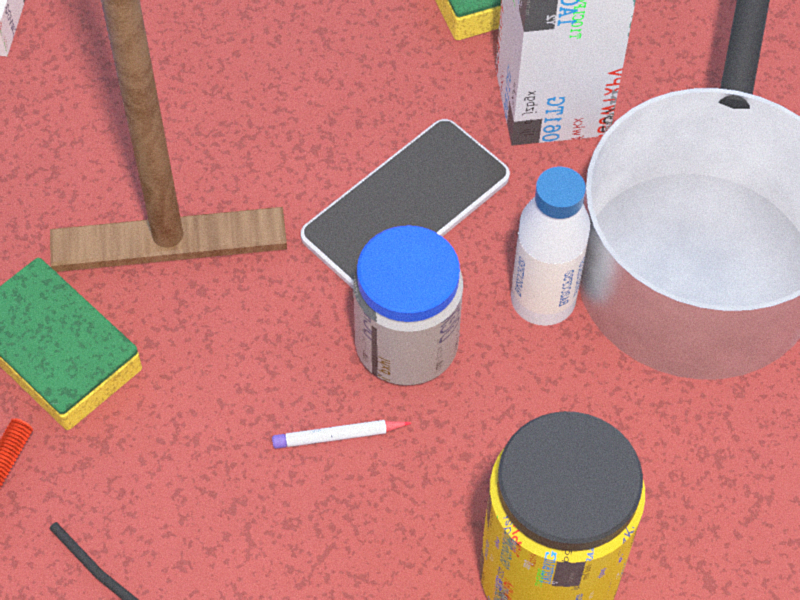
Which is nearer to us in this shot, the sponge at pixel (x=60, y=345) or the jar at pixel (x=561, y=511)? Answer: jar
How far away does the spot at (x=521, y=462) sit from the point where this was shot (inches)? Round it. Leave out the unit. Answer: 37
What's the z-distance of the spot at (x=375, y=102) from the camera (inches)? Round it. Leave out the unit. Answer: 49
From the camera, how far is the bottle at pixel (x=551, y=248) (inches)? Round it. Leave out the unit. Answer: 42
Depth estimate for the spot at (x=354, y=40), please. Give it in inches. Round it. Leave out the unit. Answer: 50
